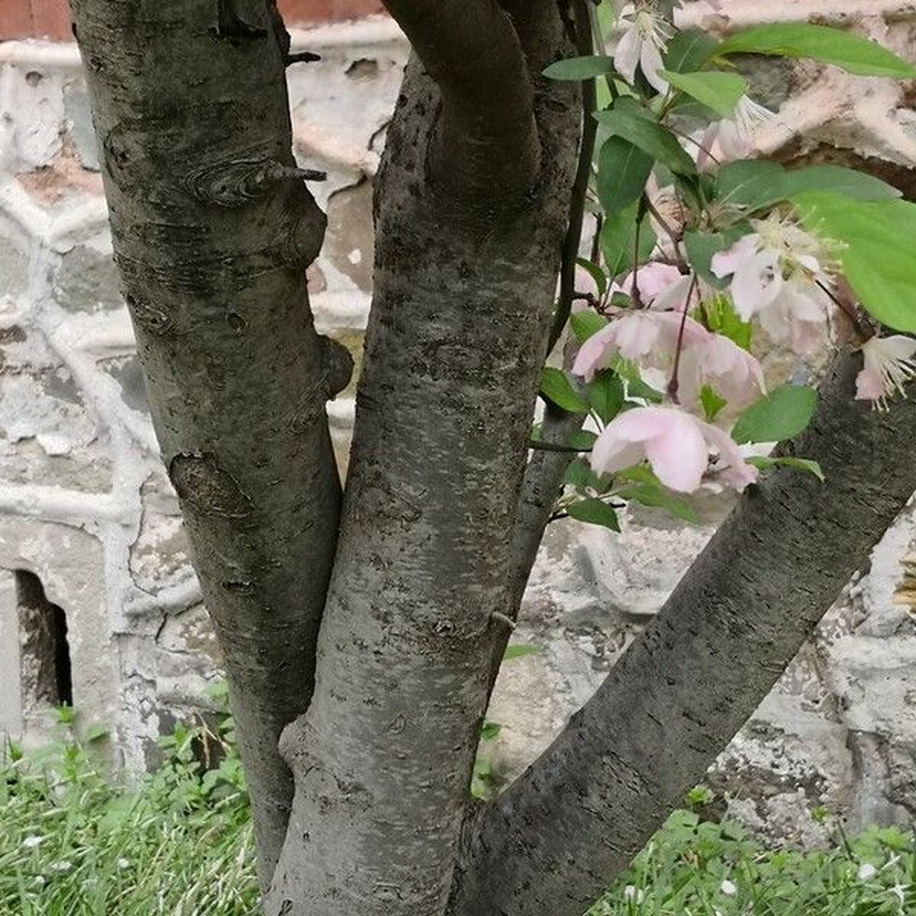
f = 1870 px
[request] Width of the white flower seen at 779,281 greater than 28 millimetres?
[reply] Yep.
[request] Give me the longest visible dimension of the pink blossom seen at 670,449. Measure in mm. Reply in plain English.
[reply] At its longest, the pink blossom seen at 670,449 measures roughly 50 millimetres.
